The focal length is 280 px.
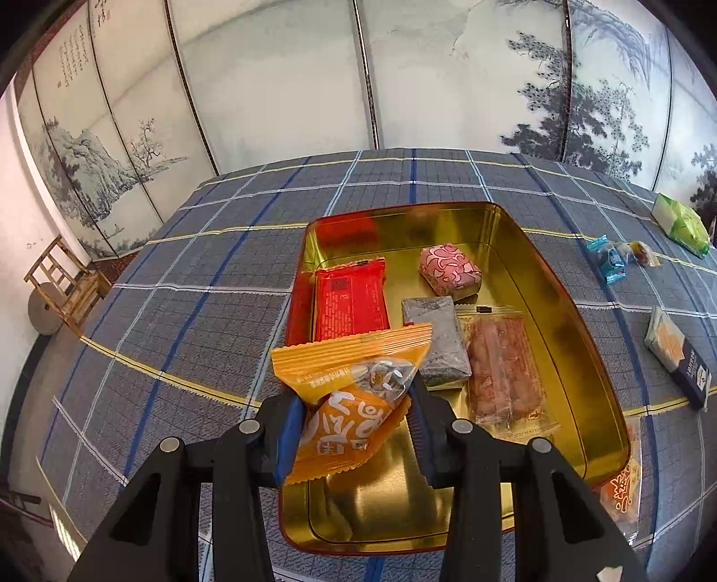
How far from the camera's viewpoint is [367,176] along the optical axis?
40.0cm

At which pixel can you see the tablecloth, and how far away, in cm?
(187,322), 24.2 cm

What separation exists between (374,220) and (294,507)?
0.22 meters

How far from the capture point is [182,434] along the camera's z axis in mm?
164

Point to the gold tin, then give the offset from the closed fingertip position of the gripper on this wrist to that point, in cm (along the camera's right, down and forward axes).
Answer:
[582,340], offset (13.7, -1.2, -0.5)

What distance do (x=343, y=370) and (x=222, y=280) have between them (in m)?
0.24

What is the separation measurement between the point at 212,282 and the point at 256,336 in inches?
4.33

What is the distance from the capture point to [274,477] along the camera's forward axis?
0.06 m

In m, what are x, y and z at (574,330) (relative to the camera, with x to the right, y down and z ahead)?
(0.137, 0.017, 0.134)

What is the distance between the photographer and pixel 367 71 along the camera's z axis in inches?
18.30

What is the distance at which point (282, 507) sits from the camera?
9.5 centimetres

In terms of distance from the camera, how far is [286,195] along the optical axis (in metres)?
0.39

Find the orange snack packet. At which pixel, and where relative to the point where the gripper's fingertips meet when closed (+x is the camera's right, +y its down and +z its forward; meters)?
(354, 402), offset (-0.001, -0.001, -0.039)

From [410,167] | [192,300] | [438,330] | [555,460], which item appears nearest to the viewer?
[555,460]

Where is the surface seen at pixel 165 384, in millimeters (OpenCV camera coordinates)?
(-171, 72, 196)

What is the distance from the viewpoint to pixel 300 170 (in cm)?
46.3

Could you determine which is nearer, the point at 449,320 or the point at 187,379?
the point at 449,320

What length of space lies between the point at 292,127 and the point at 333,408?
726mm

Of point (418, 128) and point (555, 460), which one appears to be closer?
point (555, 460)

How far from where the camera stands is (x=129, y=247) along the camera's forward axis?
1.09 meters
